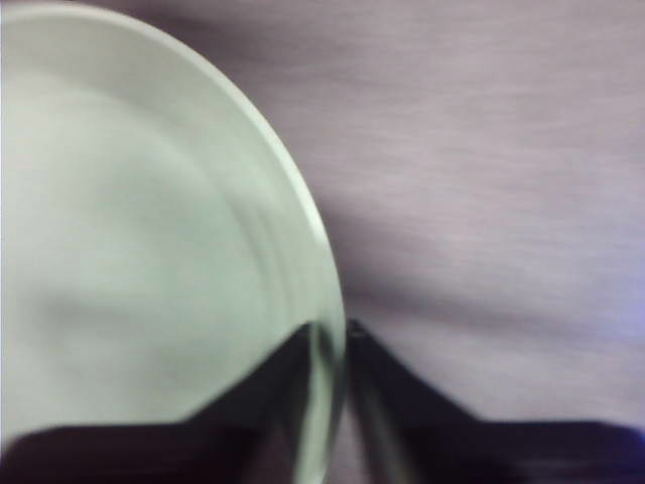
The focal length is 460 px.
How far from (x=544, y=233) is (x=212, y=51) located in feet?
0.412

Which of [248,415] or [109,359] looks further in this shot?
[109,359]

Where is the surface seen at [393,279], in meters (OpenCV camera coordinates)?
(0.021, 0.013, 0.154)

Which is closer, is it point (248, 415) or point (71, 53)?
point (248, 415)

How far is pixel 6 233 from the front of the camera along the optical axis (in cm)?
15.6

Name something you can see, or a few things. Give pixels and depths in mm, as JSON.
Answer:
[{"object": "plate", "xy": [132, 253], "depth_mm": 153}]

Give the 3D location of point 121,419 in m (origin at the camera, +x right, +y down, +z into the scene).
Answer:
(-0.071, 0.060, 0.156)

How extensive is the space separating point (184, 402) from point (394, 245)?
0.287 feet

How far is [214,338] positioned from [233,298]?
0.015 m

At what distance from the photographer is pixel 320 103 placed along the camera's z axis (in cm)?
15.5

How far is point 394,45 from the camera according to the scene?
0.151 m

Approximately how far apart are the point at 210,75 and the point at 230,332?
79 mm

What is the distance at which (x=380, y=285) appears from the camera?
0.504 feet

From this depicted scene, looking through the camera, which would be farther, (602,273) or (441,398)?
(602,273)

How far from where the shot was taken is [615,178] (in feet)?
0.462

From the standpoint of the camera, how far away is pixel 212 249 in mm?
148

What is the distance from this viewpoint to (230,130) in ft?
0.443

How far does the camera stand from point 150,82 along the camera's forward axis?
0.453 ft
